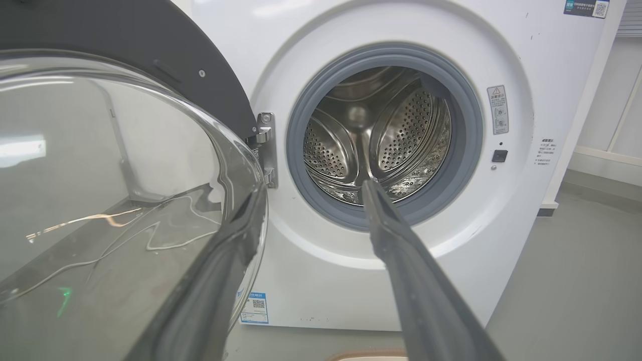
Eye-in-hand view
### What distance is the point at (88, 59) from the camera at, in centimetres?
roughly 18.3 centimetres

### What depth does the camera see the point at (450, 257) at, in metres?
roughly 0.497 metres

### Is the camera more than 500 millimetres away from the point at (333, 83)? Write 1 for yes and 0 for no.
0

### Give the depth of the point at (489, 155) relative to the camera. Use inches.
roughly 17.0 inches

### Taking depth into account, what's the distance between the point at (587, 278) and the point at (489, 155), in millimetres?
roughly 786 millimetres

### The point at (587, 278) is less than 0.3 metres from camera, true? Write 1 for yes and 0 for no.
0

